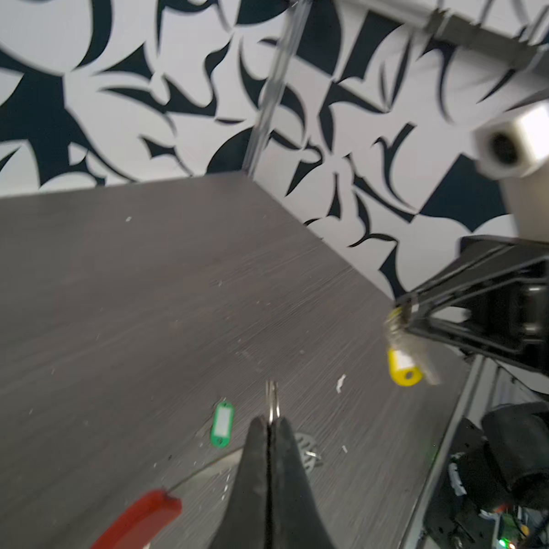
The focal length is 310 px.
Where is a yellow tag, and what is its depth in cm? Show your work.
Position in the image: (407, 374)
Endpoints: (387, 352), (414, 384)
Apparent size = sqrt((414 - 387)^2 + (384 - 352)^2) = 42 px
Actual size: about 2.4 cm
Distance = focal length * actual size / apparent size = 310 * 2.4 / 42 = 17.7 cm
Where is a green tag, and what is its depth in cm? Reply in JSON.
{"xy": [221, 431], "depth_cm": 35.8}
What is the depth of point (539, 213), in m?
0.18
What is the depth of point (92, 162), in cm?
61.4
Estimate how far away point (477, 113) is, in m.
0.56
